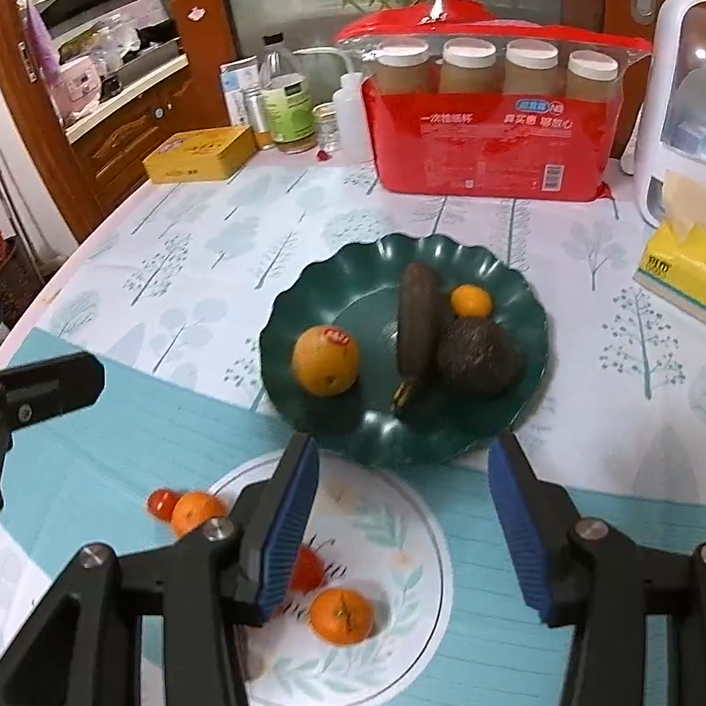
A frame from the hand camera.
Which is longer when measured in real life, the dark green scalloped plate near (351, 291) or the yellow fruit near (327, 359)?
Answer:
The dark green scalloped plate
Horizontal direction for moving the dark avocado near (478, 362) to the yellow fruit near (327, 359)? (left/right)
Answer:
Left
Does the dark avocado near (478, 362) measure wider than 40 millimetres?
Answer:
Yes
